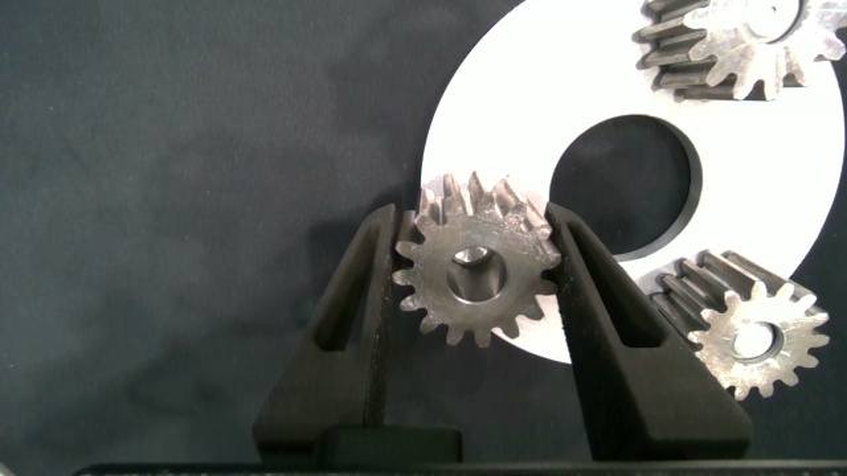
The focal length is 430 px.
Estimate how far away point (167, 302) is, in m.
0.173
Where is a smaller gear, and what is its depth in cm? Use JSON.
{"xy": [745, 315], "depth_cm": 12.2}
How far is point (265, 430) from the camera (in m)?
0.063
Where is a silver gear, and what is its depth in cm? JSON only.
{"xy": [471, 229], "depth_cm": 10.0}
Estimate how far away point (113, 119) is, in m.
0.151
